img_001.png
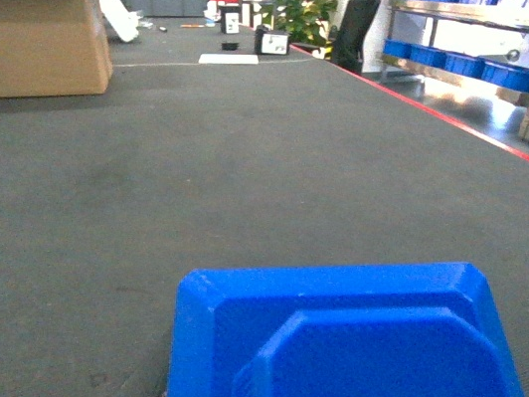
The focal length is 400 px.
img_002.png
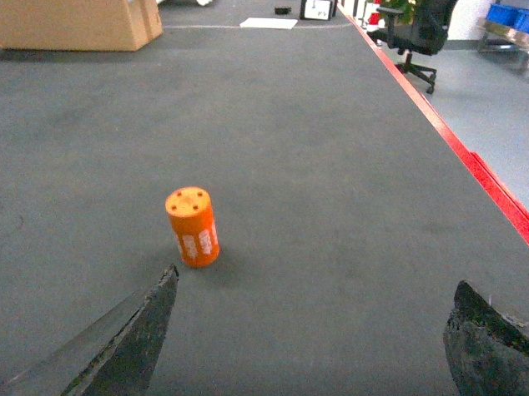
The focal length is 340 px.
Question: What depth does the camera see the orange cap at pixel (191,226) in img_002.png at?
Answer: 0.337 m

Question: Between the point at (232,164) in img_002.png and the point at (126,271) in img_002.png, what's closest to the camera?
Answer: the point at (126,271) in img_002.png

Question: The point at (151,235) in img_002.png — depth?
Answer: 0.419 m

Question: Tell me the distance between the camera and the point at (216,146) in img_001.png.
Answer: 0.761 m

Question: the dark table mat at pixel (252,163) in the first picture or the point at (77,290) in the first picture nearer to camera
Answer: the point at (77,290) in the first picture

